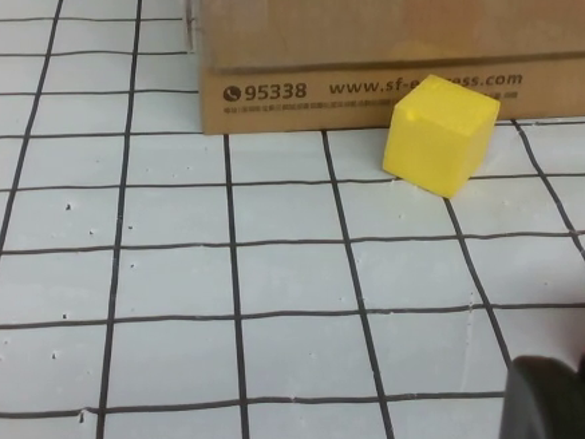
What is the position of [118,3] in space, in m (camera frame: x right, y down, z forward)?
(-0.110, -0.137, 0.506)

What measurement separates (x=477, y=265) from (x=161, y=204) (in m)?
0.140

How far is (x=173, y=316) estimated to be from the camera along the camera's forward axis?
312mm

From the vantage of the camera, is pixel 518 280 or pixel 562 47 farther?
pixel 562 47

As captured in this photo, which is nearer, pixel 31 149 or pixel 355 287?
pixel 355 287

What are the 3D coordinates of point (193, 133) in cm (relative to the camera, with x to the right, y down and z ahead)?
(-5.0, -4.3, 40.3)

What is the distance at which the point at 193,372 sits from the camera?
292mm

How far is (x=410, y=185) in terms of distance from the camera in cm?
37.9

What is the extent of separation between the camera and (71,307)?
12.32 inches

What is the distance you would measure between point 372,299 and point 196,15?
147 mm

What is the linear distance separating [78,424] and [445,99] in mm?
210

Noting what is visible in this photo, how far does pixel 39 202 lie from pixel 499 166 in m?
0.216

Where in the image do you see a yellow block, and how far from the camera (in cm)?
[441,131], 35.4 cm

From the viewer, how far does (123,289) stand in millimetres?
321

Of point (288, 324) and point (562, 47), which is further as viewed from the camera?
point (562, 47)

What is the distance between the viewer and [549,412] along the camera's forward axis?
94 millimetres

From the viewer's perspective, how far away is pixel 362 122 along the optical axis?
407 millimetres

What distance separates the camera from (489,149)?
0.403m
